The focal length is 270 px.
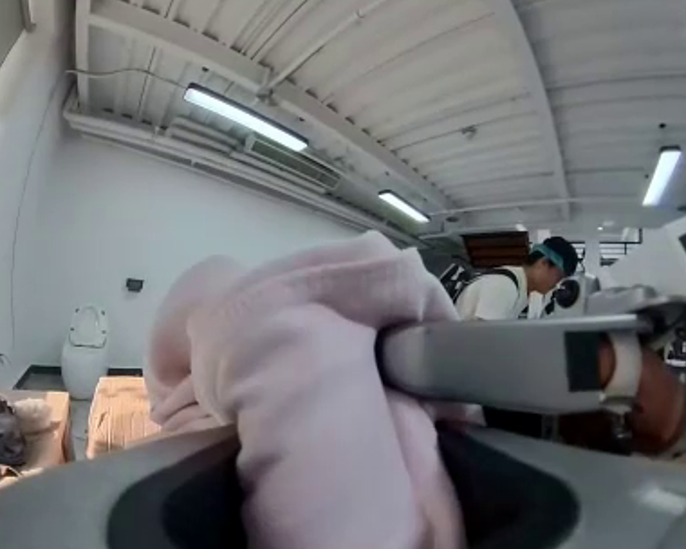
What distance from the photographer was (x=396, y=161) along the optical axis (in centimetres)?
308.3

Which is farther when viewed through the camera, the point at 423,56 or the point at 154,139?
the point at 154,139

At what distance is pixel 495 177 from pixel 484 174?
0.178 m

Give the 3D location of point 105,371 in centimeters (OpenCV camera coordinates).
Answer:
(-227.6, 88.6, 203.5)

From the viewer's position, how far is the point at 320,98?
2258 millimetres

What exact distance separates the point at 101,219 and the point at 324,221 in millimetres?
3078

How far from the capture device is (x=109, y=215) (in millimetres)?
2376

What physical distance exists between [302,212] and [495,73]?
3.111 m

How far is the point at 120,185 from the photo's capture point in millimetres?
2442

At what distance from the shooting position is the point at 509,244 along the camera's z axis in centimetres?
486.5

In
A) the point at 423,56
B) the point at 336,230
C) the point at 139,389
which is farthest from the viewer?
the point at 336,230

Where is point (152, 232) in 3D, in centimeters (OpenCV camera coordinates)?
(-213.1, -49.9, 271.2)

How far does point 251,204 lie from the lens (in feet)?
11.701

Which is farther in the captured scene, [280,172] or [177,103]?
[280,172]

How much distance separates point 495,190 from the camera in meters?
3.480

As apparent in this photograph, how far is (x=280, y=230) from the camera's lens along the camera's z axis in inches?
152.60

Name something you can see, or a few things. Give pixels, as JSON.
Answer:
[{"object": "cloth", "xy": [313, 378]}]

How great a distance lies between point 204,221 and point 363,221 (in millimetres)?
2455
